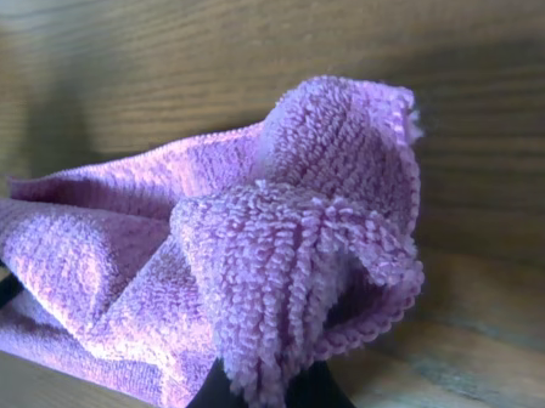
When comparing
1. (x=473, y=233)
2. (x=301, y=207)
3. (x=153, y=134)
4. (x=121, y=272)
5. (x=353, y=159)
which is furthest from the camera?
(x=153, y=134)

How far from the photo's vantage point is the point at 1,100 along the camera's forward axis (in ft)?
1.010

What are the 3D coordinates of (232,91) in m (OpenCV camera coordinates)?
(-0.019, -0.054, 0.188)

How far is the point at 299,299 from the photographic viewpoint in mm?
73

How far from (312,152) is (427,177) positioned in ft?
0.186

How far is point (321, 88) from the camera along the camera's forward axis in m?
0.110

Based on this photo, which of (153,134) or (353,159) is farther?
(153,134)

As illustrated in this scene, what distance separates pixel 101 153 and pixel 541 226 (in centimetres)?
22.0

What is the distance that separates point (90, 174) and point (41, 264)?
0.059 metres

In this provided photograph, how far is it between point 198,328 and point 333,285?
0.062 metres

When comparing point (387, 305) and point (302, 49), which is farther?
point (302, 49)

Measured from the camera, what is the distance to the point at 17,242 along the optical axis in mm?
184

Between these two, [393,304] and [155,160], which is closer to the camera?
[393,304]

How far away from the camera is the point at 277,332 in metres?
0.070

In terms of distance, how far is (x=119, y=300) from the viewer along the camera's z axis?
0.147 m

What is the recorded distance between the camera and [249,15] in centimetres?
18.8

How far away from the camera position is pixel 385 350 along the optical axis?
0.461 feet

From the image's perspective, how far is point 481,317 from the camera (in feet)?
0.416

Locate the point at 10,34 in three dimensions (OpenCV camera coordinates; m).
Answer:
(-0.216, -0.140, 0.314)

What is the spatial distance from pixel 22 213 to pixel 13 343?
0.076 meters

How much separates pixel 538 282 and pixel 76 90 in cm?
26.9

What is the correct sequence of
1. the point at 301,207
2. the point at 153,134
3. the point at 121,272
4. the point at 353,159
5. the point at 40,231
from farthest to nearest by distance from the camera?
the point at 153,134 → the point at 40,231 → the point at 121,272 → the point at 353,159 → the point at 301,207

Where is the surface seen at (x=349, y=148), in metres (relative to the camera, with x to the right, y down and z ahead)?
(0.020, -0.015, 0.106)
